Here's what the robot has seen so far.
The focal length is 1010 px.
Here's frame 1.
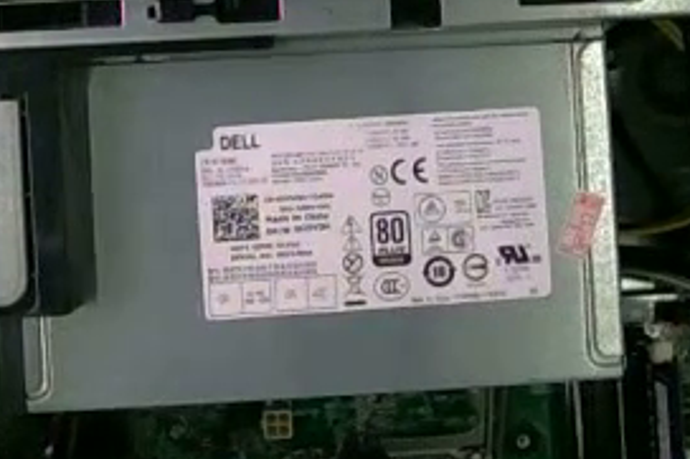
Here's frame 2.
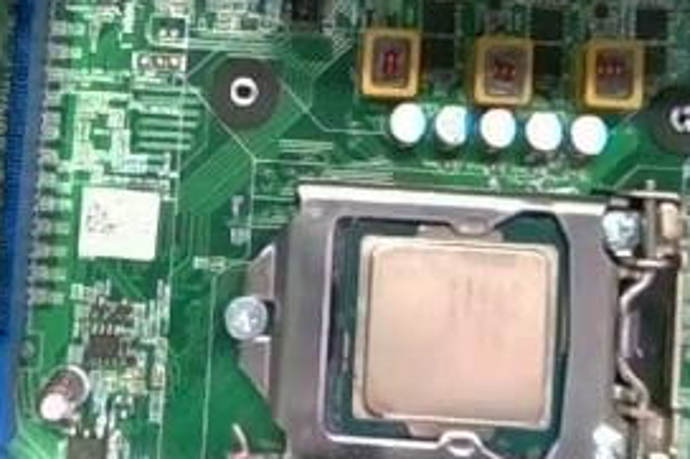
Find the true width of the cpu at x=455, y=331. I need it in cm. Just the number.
3.2
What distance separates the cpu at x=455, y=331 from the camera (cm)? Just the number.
16.4
